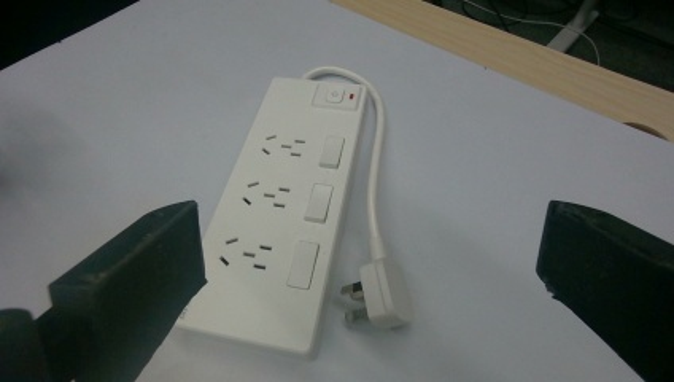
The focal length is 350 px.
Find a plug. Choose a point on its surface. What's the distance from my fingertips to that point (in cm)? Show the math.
Where the fingertips would meet: pixel (363, 217), depth ≈ 11.2 cm
Plug: pixel (380, 290), depth ≈ 19.2 cm
Ahead = object depth - fingertip depth = 19.2 - 11.2 = 8.0 cm
Right of the fingertips ≈ 1.6 cm
Down from the fingertips ≈ 4.7 cm
Total distance = √(ahead² + right² + down²) = √(8.0² + 1.6² + 4.7²) = 9.4 cm
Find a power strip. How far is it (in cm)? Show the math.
Location: (274, 229)
Edge pixels: (223, 196), (341, 222)
Span in pixels = √((341 - 223)² + (222 - 196)²) = 121 px
True span ≈ 8.5 cm
Depth = focal length × true span / span in pixels = 350 × 8.5 / 121 = 24.6 cm
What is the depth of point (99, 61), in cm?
37.0
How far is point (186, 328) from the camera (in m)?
0.195
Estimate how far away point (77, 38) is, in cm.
39.2
